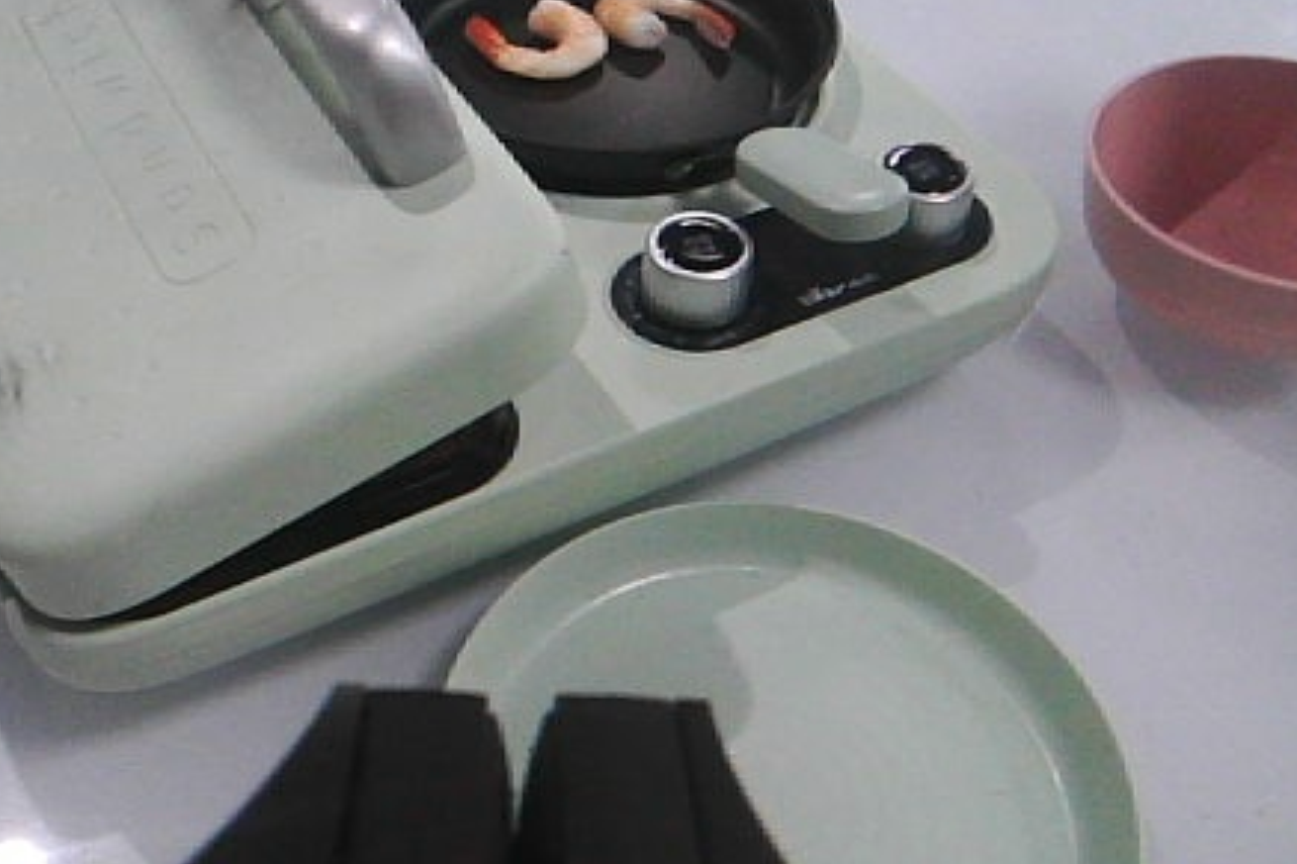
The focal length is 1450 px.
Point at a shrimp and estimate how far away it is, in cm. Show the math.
Pixel: (630, 13)
Opposite edges: (598, 17), (728, 17)
Size in pixels = 728 - 598 = 130 px
Physical size ~ 5.0 cm
Depth = focal length * physical size / size in pixels = 1450 * 5.0 / 130 = 55.8 cm
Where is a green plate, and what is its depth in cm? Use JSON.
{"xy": [927, 758], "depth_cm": 40.4}
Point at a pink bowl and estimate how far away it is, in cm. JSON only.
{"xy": [1218, 224], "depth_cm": 54.8}
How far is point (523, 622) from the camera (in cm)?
42.2
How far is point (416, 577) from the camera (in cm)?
41.0
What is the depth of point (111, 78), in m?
0.422
